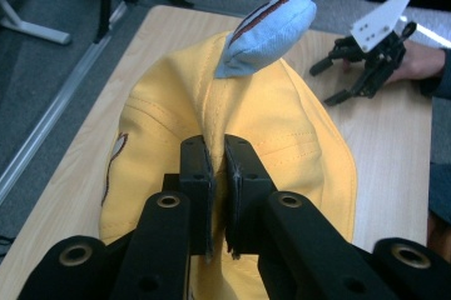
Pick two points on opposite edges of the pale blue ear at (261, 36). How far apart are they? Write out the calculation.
Actual span ~ 1.9 cm
Endpoints: (244, 19), (280, 55)
Apparent span = sqrt((280 - 244)**2 + (55 - 19)**2) = 51 px
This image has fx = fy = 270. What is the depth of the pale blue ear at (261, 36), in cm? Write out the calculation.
Depth = focal length * actual span / apparent span = 270 * 1.9 / 51 = 10.1 cm
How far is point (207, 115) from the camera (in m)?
0.11
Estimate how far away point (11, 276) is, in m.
0.43
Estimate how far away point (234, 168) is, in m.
0.09
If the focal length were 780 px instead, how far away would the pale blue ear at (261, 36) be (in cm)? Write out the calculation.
Depth = focal length * actual span / apparent span = 780 * 1.9 / 51 = 29.1 cm
